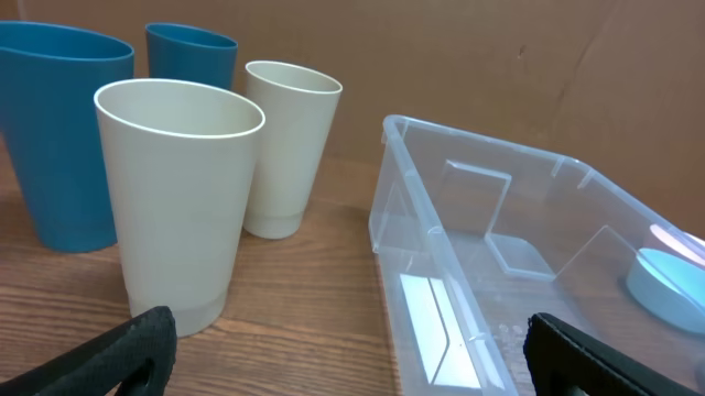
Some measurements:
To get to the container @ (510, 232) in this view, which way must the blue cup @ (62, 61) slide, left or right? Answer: right
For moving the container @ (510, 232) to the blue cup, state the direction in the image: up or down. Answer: up
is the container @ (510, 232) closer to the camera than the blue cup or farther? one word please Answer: farther
